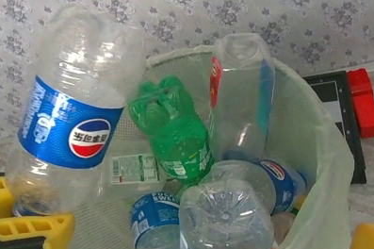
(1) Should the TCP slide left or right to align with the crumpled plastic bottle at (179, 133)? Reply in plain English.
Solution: The crumpled plastic bottle at (179, 133) lies to the gripper's right.
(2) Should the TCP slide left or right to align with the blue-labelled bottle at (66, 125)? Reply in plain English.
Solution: The blue-labelled bottle at (66, 125) lies to the gripper's left.
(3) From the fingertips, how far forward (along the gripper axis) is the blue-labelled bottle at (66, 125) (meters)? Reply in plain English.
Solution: The remaining forward travel before the fingers are even with the blue-labelled bottle at (66, 125) is 0.112 meters.
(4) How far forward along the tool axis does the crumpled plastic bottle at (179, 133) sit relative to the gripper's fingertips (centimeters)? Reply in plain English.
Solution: Looking down the gripper's axis, the fingertips are behind the crumpled plastic bottle at (179, 133) by 24.1 centimeters.
